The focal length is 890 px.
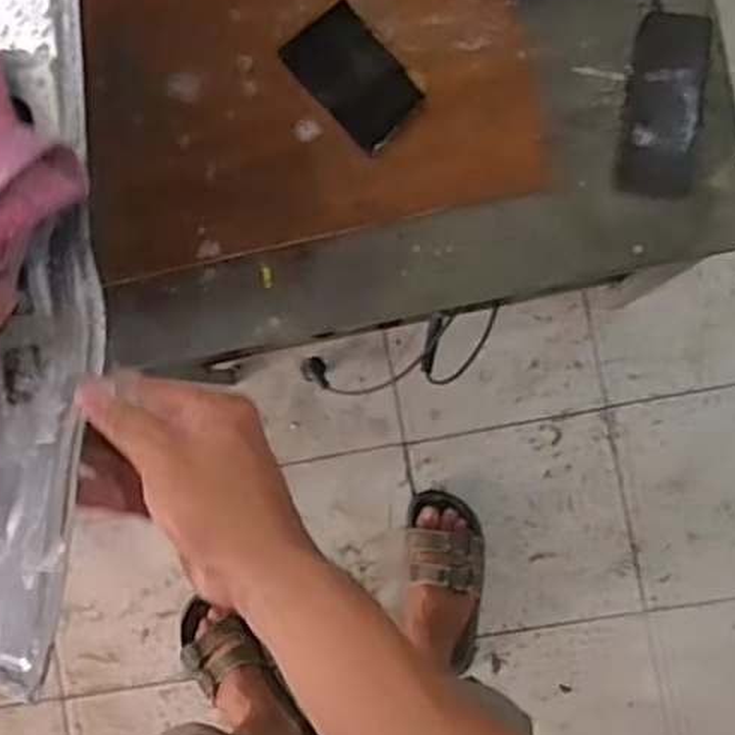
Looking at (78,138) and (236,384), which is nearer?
(78,138)

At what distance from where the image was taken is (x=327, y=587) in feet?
1.32

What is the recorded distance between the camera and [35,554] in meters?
0.45

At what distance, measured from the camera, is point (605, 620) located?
1.27 meters

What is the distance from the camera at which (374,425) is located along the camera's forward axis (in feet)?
4.33

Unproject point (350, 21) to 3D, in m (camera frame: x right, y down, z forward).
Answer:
(-0.014, -0.279, 0.717)

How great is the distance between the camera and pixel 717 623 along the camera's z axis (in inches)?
48.73

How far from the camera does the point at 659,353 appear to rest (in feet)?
4.14

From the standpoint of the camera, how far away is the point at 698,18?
0.68 metres

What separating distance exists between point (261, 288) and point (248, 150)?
0.11 m

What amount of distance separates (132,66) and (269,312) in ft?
0.78

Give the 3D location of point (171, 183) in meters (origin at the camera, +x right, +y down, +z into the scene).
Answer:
(-0.164, -0.154, 0.745)

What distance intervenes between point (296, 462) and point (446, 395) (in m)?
0.25

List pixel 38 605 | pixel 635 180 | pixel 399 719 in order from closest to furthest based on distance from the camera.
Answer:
pixel 399 719 → pixel 38 605 → pixel 635 180

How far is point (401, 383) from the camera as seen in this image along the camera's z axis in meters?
1.31

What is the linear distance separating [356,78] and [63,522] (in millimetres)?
439

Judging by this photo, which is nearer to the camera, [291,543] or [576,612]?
[291,543]

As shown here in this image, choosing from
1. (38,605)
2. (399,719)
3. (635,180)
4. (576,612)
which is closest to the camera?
(399,719)

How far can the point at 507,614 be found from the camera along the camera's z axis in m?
1.28

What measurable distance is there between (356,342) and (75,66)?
0.88 meters

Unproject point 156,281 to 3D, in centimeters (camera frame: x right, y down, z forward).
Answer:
(-17.8, -7.3, 75.2)

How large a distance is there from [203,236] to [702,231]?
1.332 feet

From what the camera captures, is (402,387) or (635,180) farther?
(402,387)
